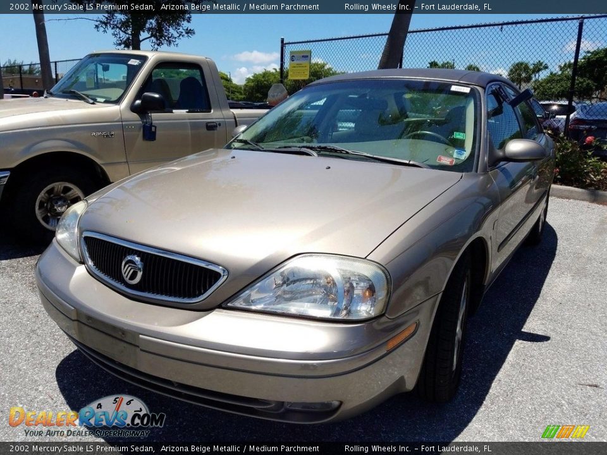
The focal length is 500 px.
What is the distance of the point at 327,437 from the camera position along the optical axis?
2.13m

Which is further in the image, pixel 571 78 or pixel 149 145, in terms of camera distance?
pixel 571 78

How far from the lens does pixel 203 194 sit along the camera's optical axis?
227 centimetres

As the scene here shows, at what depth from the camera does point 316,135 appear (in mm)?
3145

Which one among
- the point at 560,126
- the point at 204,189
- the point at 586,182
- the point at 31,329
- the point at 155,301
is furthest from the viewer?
the point at 560,126

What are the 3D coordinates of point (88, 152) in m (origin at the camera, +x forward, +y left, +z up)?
(4.42, 1.89, 0.66)

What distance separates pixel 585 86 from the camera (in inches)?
339

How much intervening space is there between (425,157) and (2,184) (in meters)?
3.28

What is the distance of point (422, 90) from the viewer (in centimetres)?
311

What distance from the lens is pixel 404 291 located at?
1823 millimetres

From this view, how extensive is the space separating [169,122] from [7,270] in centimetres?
199

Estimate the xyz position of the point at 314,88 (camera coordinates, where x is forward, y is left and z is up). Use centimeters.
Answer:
(367, -8, 102)

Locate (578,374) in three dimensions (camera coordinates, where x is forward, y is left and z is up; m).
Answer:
(2.70, -1.48, -0.79)

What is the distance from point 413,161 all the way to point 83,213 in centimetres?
170

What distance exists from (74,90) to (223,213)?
384 cm

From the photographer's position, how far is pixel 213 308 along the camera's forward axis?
1.80m

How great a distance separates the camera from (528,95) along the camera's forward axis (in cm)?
353

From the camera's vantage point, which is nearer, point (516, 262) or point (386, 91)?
point (386, 91)

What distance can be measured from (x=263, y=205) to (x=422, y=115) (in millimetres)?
1334

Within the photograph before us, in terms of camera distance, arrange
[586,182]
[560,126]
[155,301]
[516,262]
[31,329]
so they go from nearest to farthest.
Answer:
[155,301] → [31,329] → [516,262] → [586,182] → [560,126]

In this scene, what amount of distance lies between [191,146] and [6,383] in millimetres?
3128

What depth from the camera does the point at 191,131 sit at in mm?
5102
